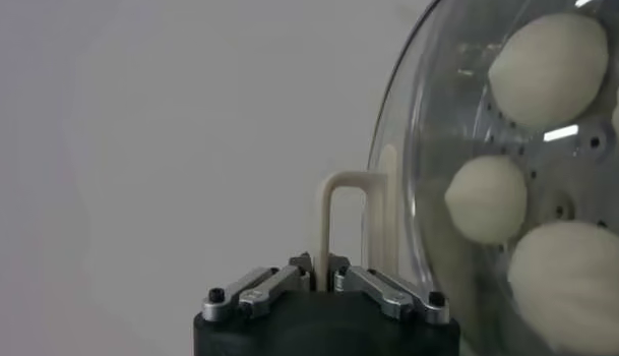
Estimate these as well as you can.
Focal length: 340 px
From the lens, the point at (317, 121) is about 0.516 metres away.
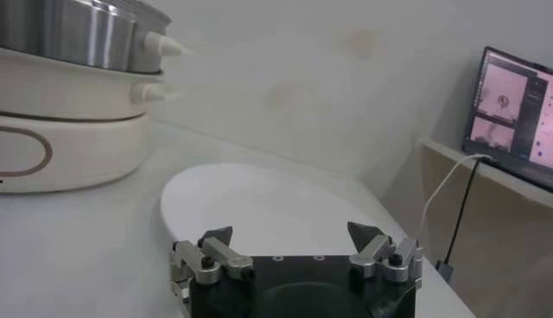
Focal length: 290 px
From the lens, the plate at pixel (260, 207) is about 0.431 metres away.
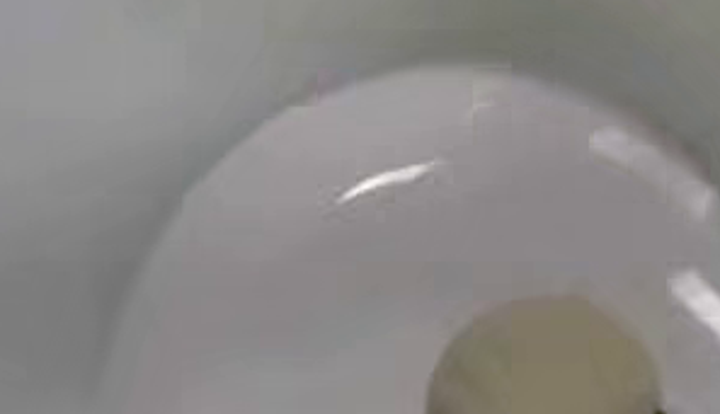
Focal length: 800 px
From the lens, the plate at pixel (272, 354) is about 0.368 metres away.
